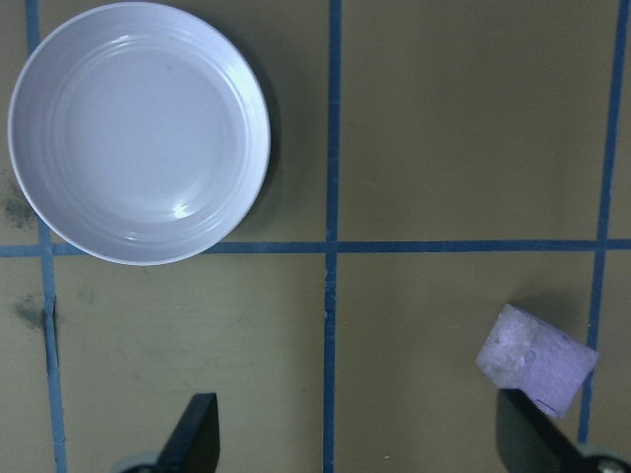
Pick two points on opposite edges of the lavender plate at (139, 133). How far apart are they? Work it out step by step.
Actual size ~ 20.1 cm
Opposite edges: (7, 134), (270, 134)
Size in pixels = 270 - 7 = 263 px
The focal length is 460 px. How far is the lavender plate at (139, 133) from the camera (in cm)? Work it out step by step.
Depth = focal length * actual size / size in pixels = 460 * 20.1 / 263 = 35.2 cm
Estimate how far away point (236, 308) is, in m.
0.40
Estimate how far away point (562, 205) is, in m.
0.40
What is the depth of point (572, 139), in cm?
39.4
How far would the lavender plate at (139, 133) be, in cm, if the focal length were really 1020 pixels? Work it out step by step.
Depth = focal length * actual size / size in pixels = 1020 * 20.1 / 263 = 78.0 cm
